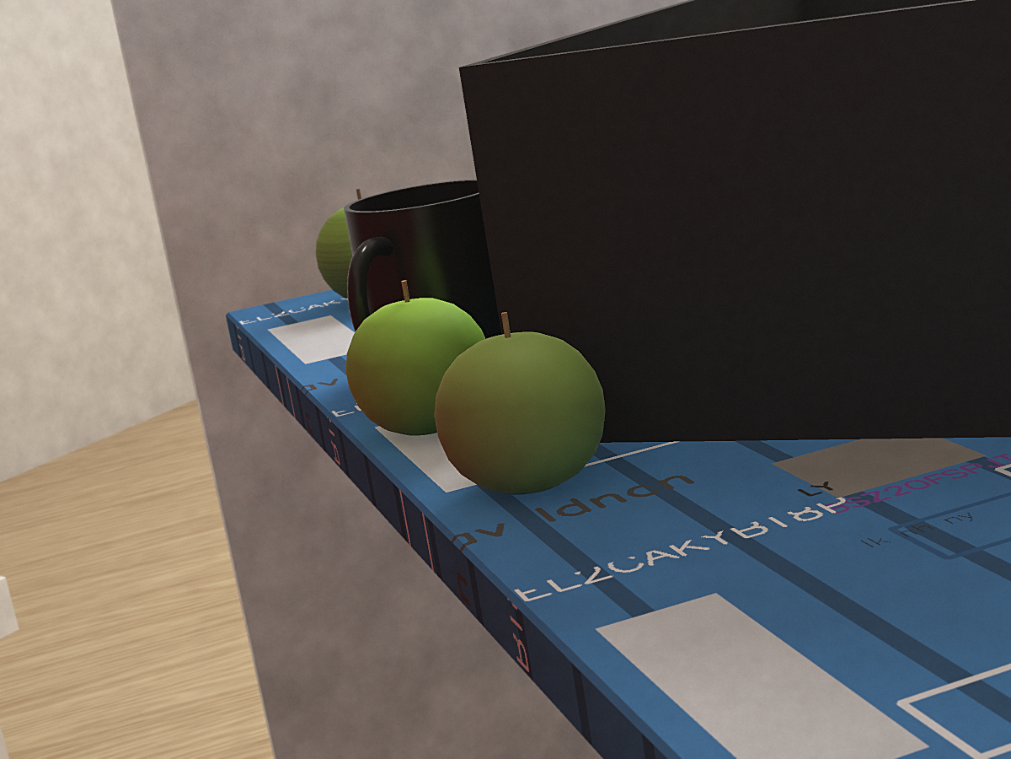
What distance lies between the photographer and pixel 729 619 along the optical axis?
1.608 ft

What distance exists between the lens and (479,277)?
81.2 cm

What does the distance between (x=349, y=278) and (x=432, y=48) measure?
0.620m

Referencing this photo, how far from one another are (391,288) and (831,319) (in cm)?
26.7

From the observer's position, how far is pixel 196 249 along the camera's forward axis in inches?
51.94

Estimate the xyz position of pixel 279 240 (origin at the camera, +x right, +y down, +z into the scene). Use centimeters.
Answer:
(-19.7, -12.0, 134.1)

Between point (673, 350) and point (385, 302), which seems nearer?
point (673, 350)

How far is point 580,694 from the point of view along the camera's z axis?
1.578 ft

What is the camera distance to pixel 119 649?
2.546 metres

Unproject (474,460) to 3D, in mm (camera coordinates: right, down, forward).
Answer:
(-12, 32, 611)

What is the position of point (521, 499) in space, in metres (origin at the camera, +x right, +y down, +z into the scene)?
(0.007, 0.049, 0.629)

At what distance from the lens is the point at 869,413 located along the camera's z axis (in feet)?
2.070

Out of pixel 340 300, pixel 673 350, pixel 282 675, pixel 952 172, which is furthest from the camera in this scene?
pixel 282 675

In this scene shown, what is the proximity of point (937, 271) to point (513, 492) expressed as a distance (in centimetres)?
18.9

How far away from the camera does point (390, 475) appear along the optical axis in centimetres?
68.9

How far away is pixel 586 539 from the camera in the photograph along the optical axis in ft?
1.888

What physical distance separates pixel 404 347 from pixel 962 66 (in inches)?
10.70

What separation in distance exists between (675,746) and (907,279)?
0.261 metres

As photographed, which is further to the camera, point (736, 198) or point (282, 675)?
point (282, 675)

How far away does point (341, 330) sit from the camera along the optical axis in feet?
3.256

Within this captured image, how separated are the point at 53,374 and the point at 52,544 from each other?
72.3cm

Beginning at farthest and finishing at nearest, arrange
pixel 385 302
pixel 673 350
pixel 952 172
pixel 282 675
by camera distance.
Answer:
pixel 282 675 > pixel 385 302 > pixel 673 350 > pixel 952 172

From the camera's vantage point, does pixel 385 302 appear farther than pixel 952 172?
Yes
